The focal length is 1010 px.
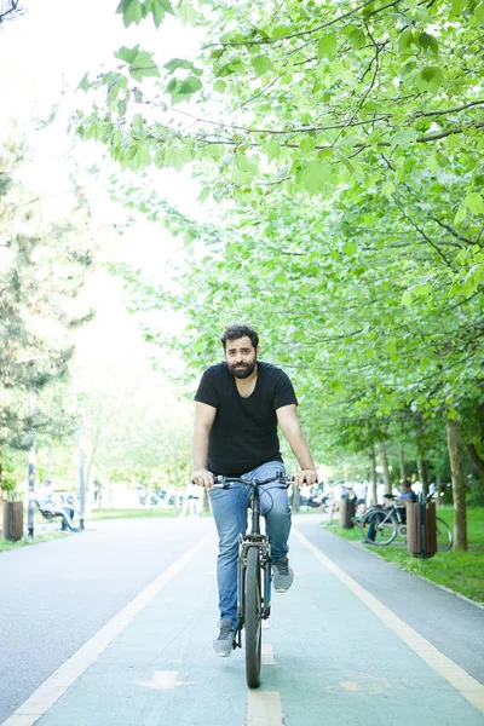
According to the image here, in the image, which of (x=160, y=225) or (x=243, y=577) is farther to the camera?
(x=160, y=225)

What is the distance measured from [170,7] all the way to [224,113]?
6.30m

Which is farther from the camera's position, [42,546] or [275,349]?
[42,546]

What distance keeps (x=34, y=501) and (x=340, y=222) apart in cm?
1612

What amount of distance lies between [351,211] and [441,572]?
5543mm

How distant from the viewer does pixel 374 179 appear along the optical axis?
8.66 m

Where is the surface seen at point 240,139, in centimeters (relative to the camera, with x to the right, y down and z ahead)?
(-1, -157, 708)

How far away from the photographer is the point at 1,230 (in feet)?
71.1

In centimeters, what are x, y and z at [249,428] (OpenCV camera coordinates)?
(5, 40, 614)

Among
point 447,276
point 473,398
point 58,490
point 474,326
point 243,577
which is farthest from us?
point 58,490

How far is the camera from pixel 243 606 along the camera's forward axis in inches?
223

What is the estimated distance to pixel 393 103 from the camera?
8094 millimetres

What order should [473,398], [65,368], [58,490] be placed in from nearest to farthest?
[473,398]
[65,368]
[58,490]

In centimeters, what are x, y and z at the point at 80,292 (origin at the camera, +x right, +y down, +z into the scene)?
(-374, -164, 2341)

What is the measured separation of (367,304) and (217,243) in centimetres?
246

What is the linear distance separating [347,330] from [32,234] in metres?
10.7

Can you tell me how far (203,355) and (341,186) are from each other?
174 inches

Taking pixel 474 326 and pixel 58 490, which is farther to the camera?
pixel 58 490

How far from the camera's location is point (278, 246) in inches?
516

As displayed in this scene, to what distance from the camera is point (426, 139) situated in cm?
777

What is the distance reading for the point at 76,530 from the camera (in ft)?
96.1

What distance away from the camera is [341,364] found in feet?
48.9

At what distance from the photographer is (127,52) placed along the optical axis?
5.43 meters
